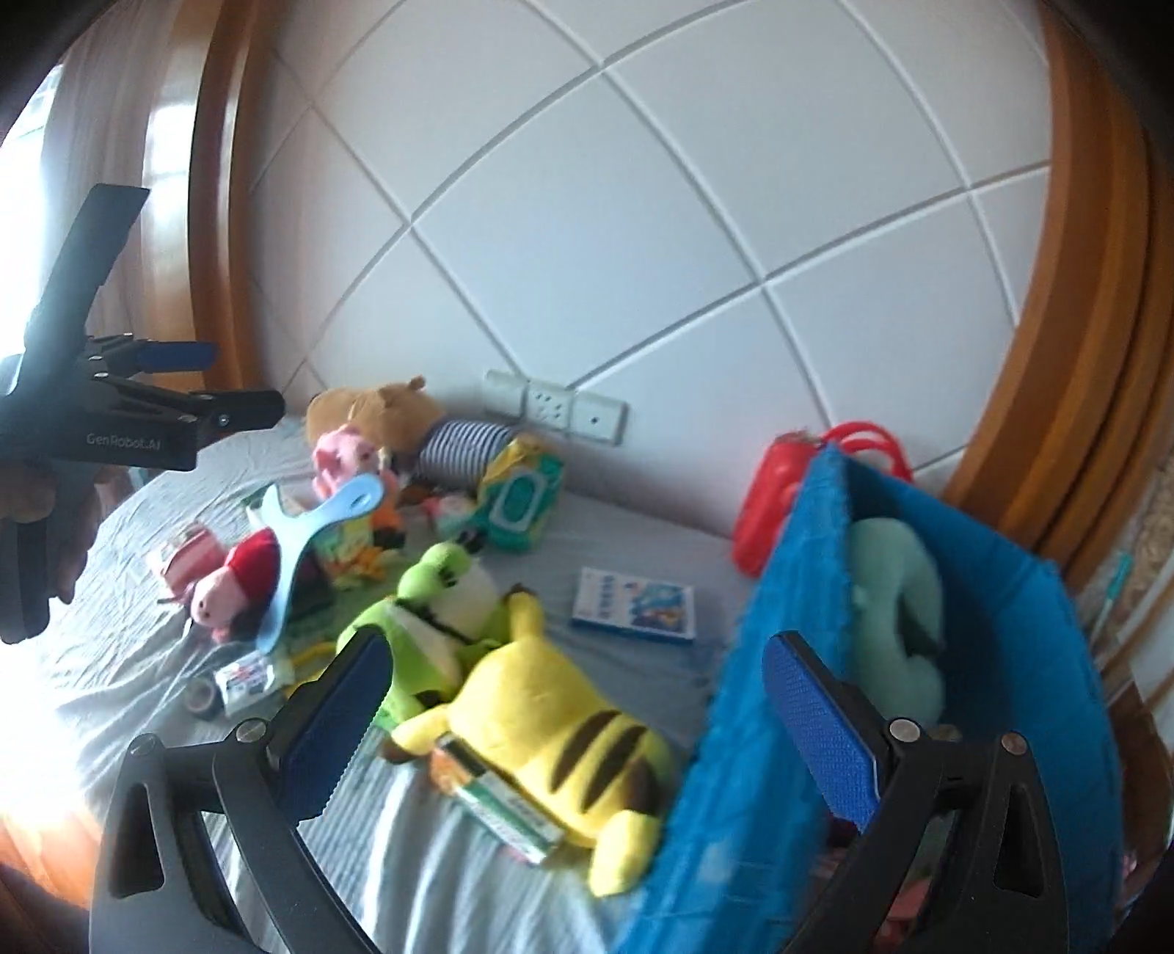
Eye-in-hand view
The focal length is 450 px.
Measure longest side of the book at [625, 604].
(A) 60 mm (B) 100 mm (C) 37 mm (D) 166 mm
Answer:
D
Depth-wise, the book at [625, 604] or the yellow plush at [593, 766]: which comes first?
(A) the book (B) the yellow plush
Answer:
B
